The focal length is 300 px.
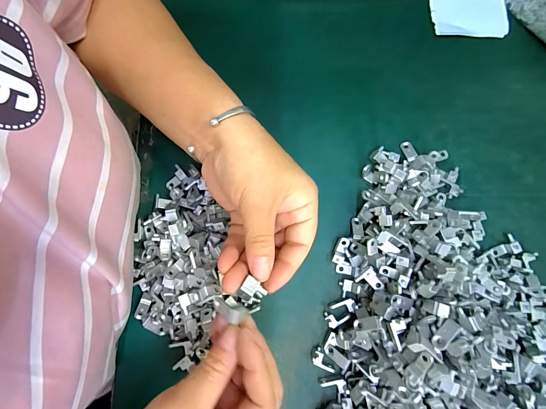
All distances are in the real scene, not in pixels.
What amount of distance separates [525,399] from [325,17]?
38.6 cm

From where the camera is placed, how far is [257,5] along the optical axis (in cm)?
32.9

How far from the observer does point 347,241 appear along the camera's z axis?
0.937ft

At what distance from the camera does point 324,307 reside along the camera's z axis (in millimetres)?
287

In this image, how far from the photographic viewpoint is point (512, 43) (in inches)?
12.79

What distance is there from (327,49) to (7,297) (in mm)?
339

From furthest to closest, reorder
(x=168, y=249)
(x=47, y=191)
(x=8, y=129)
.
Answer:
(x=168, y=249), (x=47, y=191), (x=8, y=129)

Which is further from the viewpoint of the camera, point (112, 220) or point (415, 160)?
point (415, 160)

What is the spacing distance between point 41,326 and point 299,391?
21.0 centimetres

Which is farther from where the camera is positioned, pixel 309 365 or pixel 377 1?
pixel 377 1

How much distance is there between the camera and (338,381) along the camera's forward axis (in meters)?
0.272

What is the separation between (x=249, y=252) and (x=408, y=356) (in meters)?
0.151

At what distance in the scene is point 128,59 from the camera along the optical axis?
216mm

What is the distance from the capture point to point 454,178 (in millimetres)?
297

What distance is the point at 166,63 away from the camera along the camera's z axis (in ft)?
0.701

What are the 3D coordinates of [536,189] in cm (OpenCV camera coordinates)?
(25.2, -1.6, 30.6)

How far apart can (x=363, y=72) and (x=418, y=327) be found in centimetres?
24.4

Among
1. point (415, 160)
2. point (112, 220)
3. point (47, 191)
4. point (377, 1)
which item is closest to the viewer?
point (47, 191)

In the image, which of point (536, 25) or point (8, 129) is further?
point (536, 25)

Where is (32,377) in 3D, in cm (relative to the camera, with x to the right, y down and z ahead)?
(-13.9, 10.0, 17.2)

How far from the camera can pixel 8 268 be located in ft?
0.539

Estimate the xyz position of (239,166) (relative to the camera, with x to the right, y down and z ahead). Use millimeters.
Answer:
(-22, -25, 191)

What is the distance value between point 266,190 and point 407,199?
6.12 inches
